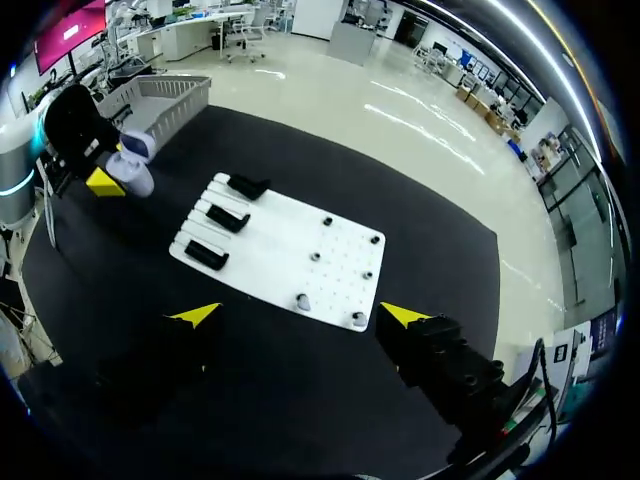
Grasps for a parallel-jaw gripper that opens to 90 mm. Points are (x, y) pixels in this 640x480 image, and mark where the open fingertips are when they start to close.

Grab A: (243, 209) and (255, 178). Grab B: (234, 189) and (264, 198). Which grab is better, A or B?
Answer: A

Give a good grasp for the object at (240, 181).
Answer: [[224, 183], [272, 202]]

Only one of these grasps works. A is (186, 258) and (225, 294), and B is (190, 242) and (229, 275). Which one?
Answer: B

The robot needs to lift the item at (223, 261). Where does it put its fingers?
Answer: [[203, 274], [216, 245]]

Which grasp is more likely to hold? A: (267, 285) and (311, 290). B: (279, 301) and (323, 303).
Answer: B

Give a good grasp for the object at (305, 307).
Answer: [[287, 302], [316, 301]]

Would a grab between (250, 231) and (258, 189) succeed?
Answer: No

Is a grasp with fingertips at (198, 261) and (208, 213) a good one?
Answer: No

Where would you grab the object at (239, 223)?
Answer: [[217, 234], [231, 210]]

